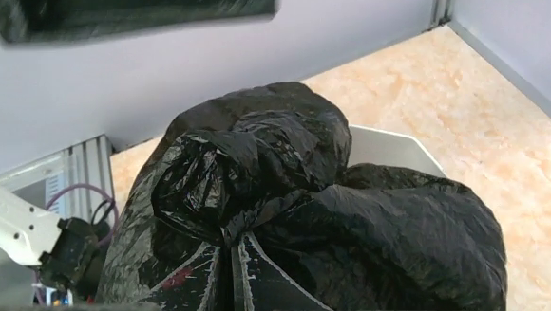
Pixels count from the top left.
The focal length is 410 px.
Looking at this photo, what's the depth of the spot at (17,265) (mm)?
647 mm.
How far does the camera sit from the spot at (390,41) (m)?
0.899 m.
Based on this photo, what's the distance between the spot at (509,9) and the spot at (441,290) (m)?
0.701 m.
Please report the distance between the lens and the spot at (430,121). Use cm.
69.8 cm.
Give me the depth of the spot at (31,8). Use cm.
11.5 cm.
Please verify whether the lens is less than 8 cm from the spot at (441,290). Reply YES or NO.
NO.
